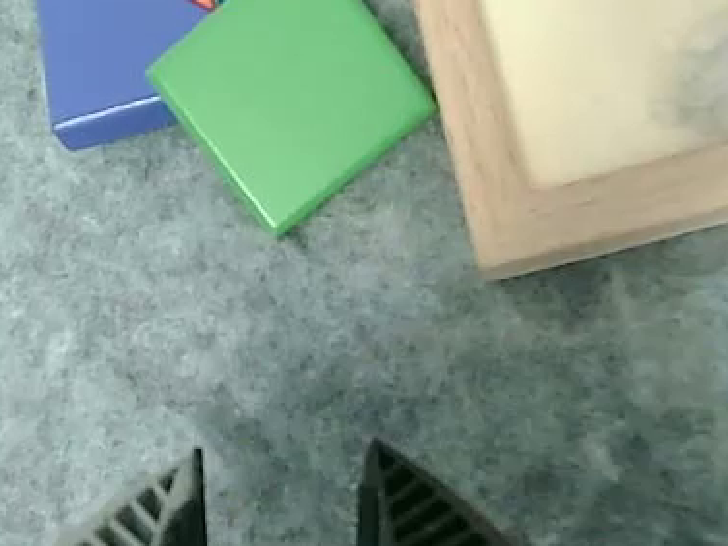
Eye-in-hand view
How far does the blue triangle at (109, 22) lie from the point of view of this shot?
Estimated at 16.0 cm.
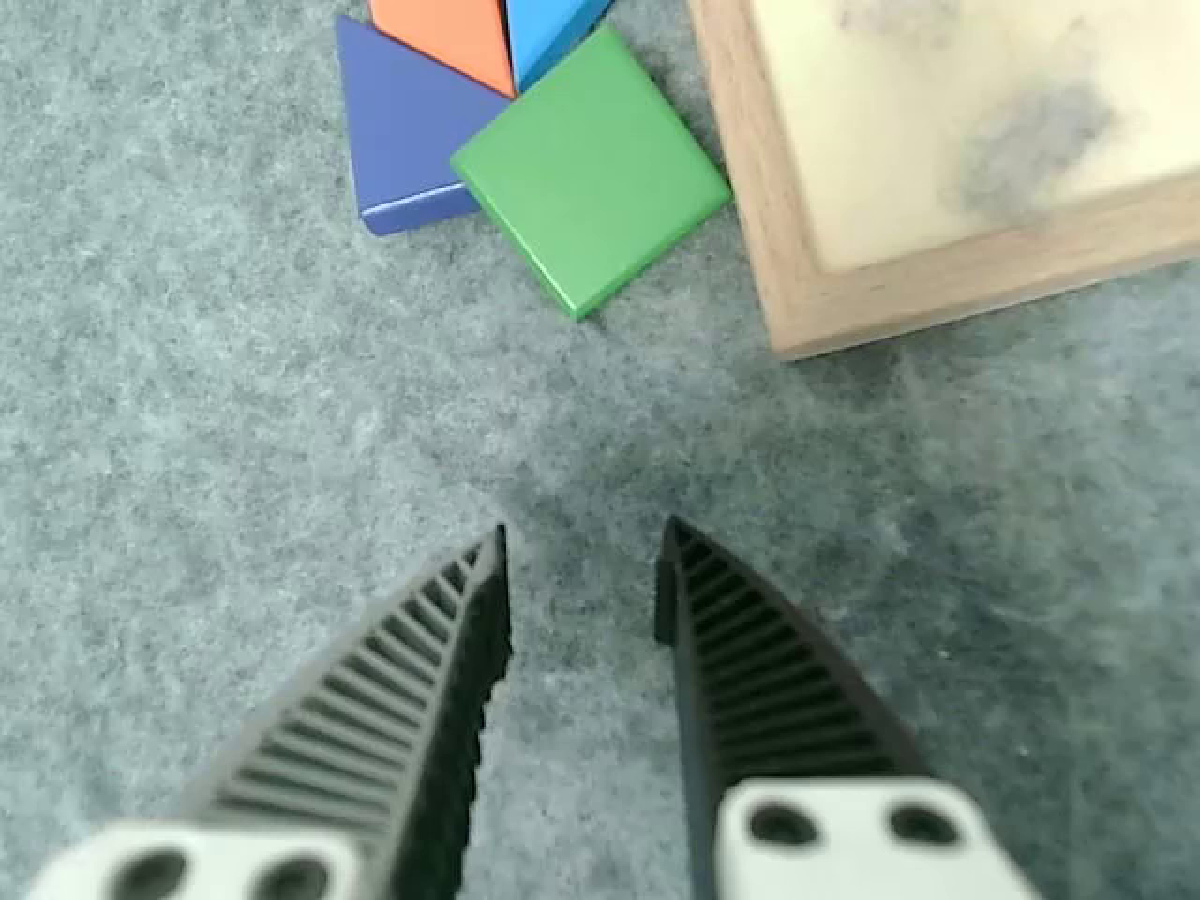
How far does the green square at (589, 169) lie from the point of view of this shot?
Estimated at 14.3 cm.
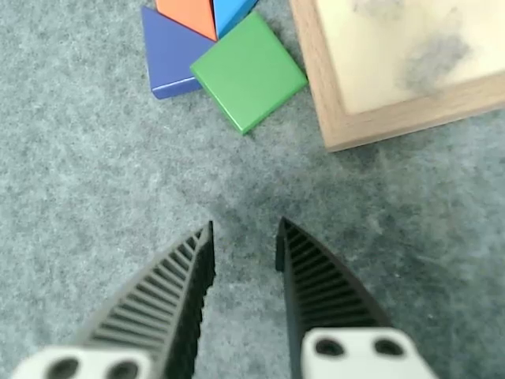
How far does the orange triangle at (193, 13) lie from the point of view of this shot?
Estimated at 16.1 cm.
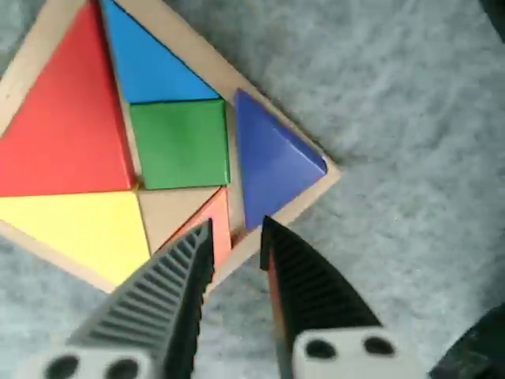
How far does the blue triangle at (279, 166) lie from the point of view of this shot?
Estimated at 13.9 cm.
